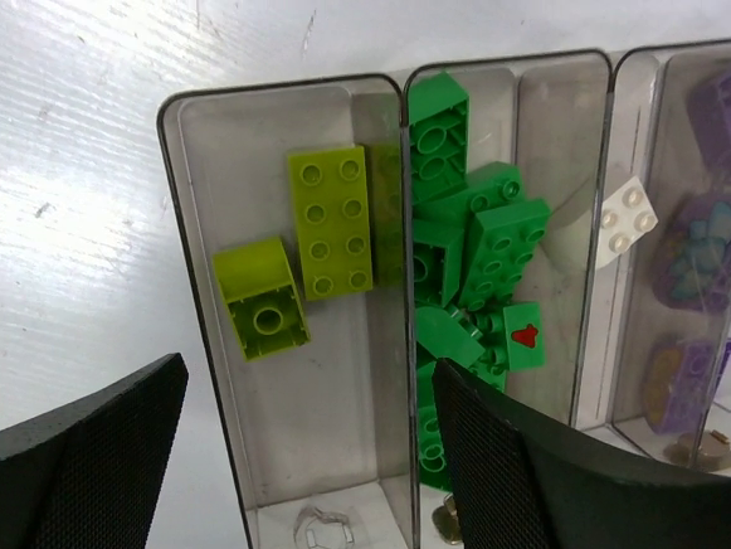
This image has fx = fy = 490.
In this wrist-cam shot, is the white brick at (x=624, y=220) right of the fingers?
Yep
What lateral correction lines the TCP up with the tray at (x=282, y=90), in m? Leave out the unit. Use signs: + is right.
-0.014
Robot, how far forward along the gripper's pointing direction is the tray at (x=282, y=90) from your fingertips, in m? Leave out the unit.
0.118
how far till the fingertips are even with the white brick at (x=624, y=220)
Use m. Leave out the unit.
0.107
